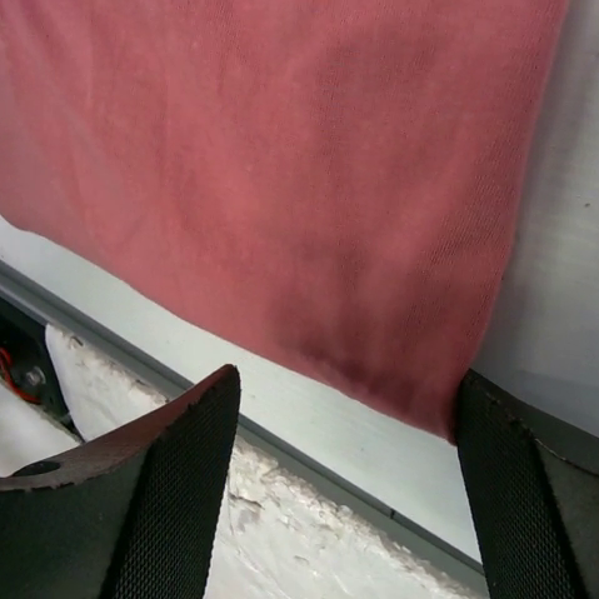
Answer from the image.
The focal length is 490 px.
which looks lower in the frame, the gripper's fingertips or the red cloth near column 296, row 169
The gripper's fingertips
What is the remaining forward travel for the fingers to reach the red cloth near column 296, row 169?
3.4 centimeters
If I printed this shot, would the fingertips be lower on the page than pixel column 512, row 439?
No
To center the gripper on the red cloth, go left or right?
Left
